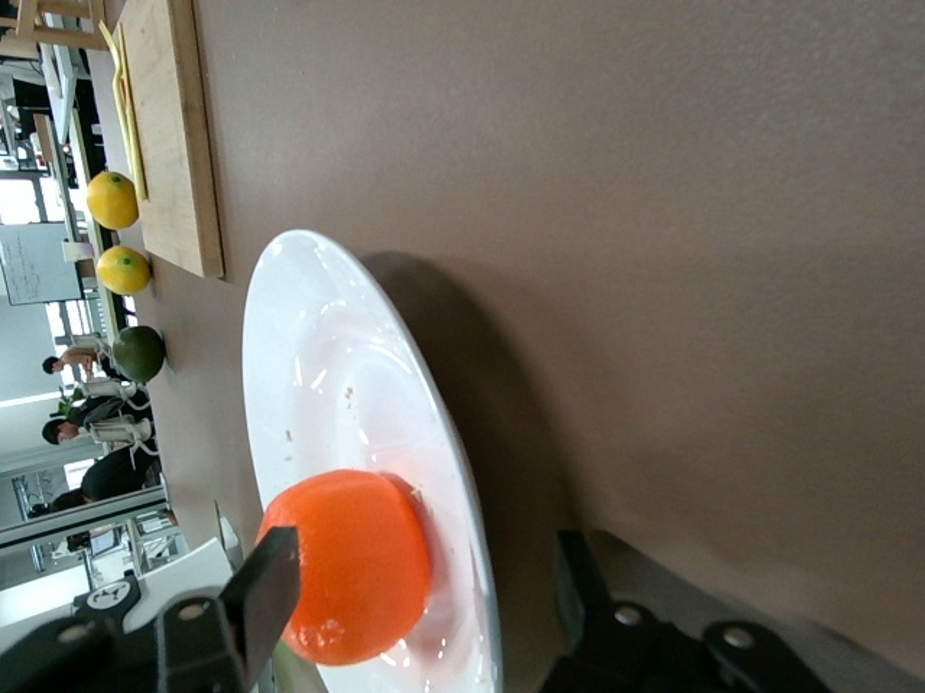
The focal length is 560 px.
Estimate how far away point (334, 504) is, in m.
0.208
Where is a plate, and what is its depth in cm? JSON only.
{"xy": [341, 396], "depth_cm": 27.2}
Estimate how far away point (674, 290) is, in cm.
12.3
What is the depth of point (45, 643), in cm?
9.9
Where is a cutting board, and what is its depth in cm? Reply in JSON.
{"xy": [178, 212], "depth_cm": 47.6}
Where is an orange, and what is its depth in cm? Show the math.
Position in the image: (364, 563)
Edge pixels: (326, 474), (370, 658)
Span in pixels = sqrt((370 - 326)^2 + (658 - 474)^2) = 189 px
Actual span ≈ 6.9 cm
Depth = focal length * actual span / span in pixels = 560 * 6.9 / 189 = 20.4 cm
